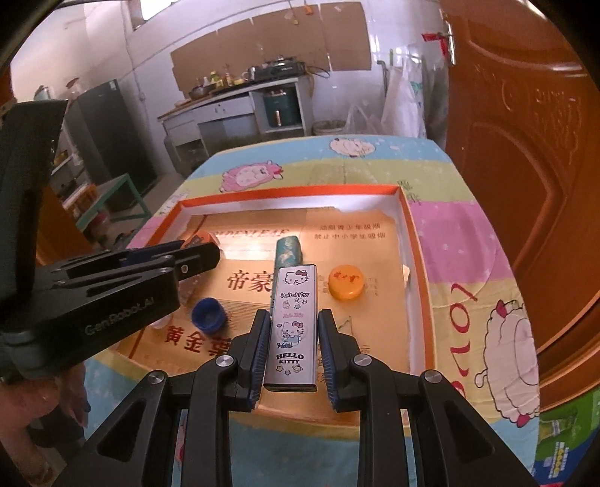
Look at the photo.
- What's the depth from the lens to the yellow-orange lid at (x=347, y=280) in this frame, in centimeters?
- 18.2 cm
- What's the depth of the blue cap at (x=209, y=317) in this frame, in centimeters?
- 19.0 cm
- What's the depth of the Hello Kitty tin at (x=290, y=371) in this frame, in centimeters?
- 9.8 cm
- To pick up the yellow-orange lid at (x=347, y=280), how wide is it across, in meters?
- 0.029 m
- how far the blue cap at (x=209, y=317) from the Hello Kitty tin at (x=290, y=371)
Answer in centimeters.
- 11.8 cm
